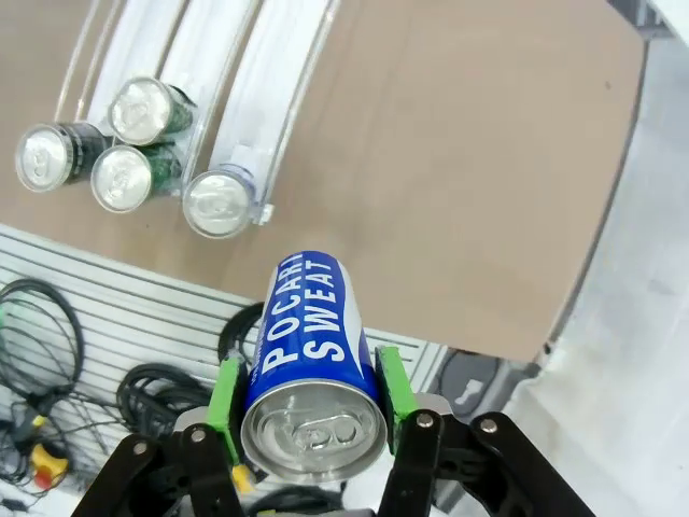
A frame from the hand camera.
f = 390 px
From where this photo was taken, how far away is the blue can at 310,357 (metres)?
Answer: approximately 0.123 meters
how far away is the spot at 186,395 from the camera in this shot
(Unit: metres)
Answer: approximately 0.604 meters
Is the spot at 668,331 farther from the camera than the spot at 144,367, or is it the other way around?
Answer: the spot at 668,331
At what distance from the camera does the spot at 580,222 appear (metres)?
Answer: approximately 0.516 meters
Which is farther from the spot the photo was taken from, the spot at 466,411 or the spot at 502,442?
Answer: the spot at 466,411
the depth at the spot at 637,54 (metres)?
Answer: approximately 0.447 meters
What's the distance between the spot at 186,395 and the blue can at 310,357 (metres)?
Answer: approximately 0.578 meters
